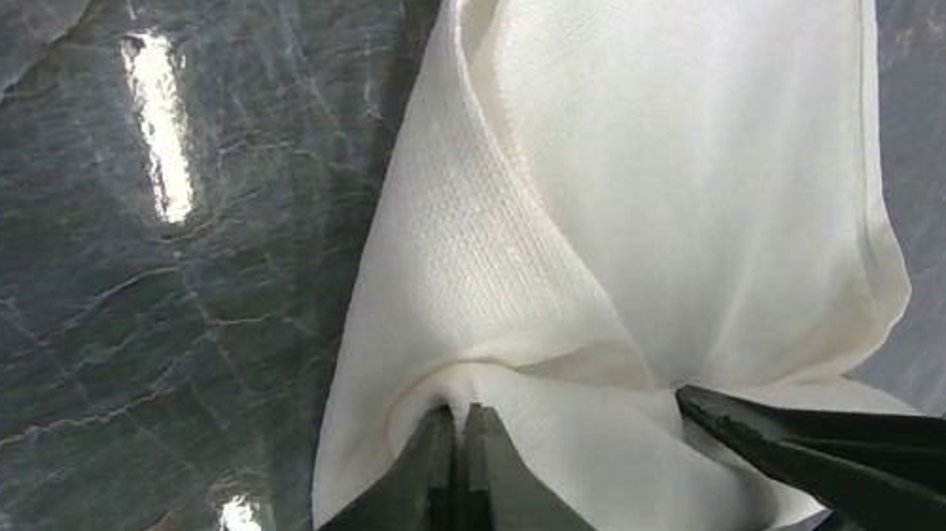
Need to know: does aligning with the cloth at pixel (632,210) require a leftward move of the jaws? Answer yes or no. no
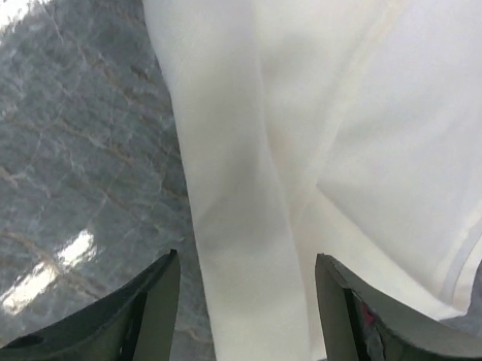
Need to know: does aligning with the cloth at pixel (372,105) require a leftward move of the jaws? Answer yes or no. no
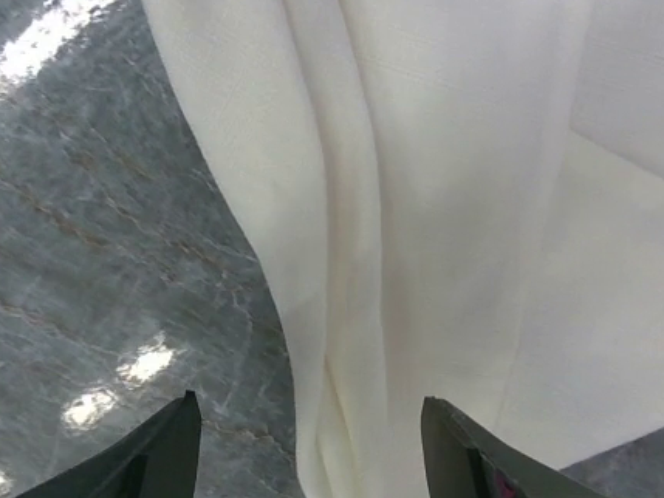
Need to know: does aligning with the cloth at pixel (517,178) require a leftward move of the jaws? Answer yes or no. no
